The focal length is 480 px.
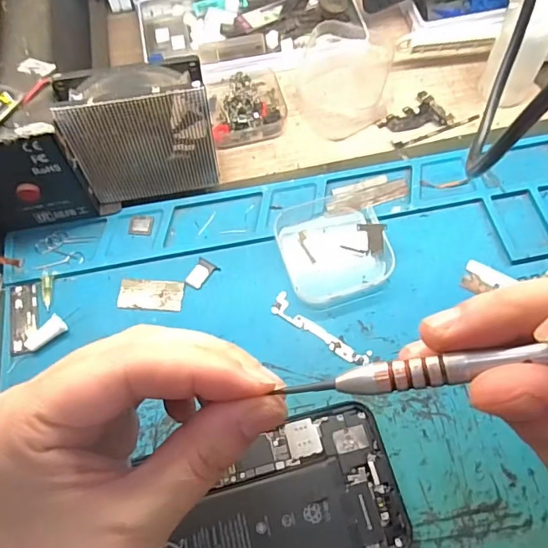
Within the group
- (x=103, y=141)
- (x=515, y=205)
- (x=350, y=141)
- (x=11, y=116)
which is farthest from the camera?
(x=350, y=141)

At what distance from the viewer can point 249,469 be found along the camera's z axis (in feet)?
0.810

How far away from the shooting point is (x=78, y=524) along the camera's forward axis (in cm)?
14.0

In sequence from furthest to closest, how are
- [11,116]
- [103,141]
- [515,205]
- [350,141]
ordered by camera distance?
1. [350,141]
2. [515,205]
3. [103,141]
4. [11,116]

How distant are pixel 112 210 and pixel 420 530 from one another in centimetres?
25.6

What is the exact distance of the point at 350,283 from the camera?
294 millimetres

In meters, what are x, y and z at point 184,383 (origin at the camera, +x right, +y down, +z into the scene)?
(-0.027, 0.033, 0.145)

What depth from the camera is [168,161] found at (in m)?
0.302

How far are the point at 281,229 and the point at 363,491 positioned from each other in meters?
0.156

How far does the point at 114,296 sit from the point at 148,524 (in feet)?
0.567

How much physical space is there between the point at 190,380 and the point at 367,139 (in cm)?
25.9

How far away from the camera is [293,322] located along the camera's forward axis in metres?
0.285

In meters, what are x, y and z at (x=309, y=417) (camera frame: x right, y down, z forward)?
(0.019, 0.076, 0.258)

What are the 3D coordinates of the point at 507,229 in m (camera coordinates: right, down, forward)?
(0.147, -0.028, 0.305)

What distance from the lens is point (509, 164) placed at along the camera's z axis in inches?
12.83

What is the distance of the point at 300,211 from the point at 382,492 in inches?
6.72

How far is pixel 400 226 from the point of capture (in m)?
0.311

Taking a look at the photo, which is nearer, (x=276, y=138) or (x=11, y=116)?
(x=11, y=116)

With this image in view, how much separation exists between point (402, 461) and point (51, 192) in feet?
0.815

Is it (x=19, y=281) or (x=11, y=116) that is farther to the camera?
(x=19, y=281)

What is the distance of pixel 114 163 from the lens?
290 millimetres

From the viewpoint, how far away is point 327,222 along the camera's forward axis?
308mm
